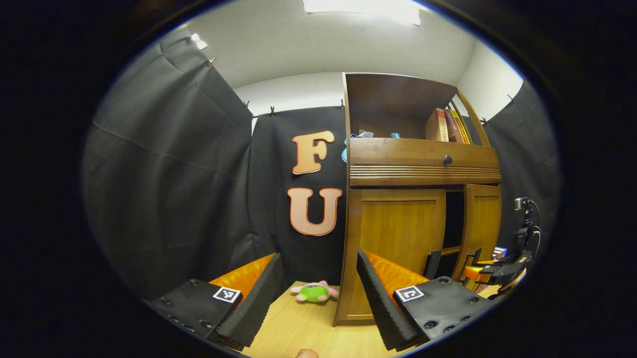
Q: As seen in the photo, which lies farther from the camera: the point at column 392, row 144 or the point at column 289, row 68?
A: The point at column 289, row 68.
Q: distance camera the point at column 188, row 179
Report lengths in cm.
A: Approx. 48.3 centimetres.
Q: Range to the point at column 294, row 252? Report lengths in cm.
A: Approx. 93.9 centimetres.
